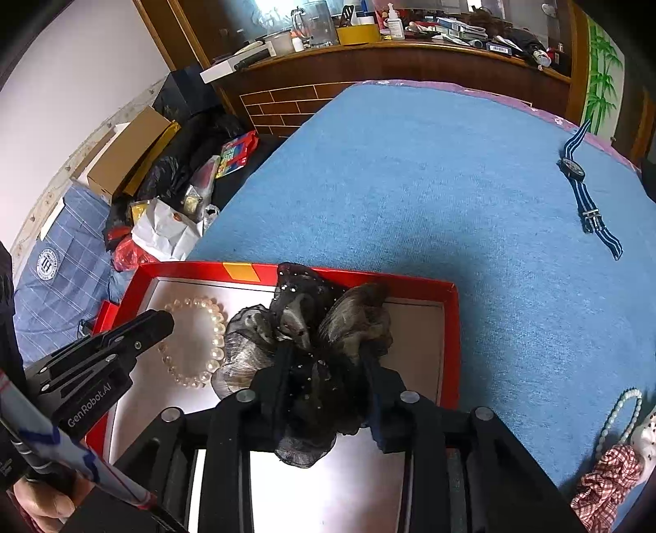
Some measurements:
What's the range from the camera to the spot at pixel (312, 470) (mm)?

Around 112 millimetres.

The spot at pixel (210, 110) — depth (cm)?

Around 79.7 centimetres.

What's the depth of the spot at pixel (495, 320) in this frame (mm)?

Around 135 millimetres.

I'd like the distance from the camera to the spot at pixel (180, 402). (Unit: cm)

Around 14.8 centimetres.

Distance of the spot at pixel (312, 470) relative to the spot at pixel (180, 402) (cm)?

Around 10.6 centimetres.

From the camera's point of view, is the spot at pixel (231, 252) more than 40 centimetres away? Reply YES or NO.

NO.

